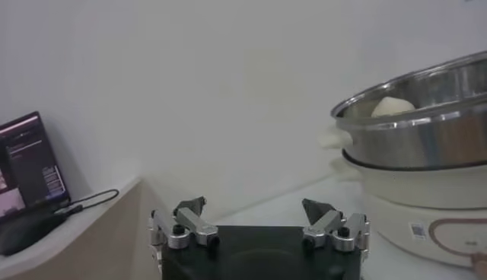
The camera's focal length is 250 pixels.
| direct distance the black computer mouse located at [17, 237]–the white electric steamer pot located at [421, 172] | 62.4 cm |
